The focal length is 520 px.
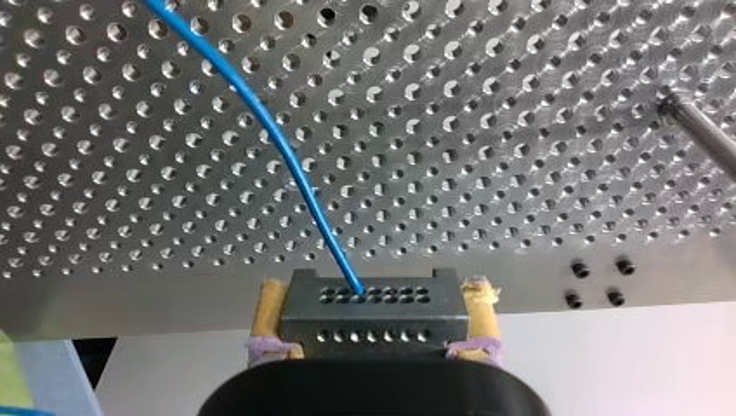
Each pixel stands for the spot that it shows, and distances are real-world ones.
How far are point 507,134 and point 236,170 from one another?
0.503ft

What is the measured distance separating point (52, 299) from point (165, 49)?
0.686 ft

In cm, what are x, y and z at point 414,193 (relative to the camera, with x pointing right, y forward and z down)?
(2.6, 30.8, -1.7)

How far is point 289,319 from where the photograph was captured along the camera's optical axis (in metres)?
0.108

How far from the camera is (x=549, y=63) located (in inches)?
10.25

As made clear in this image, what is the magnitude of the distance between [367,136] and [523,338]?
70.2cm

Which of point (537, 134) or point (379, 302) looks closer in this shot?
point (379, 302)

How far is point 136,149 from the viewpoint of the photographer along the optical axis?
28.7 centimetres

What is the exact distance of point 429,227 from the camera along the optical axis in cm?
32.5

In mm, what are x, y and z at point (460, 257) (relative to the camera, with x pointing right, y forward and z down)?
(59, 340, 23)

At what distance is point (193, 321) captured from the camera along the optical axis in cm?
37.6

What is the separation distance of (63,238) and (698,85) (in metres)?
0.373

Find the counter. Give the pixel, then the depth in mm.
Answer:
[485,130], 282 mm

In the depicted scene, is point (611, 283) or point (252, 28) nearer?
point (252, 28)

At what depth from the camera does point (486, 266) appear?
13.61 inches

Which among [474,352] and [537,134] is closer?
[474,352]

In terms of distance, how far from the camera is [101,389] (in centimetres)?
88.7

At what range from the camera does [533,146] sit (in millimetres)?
288

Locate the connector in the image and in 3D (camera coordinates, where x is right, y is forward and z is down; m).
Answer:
[368, 312], at (0.000, 0.109, 0.019)
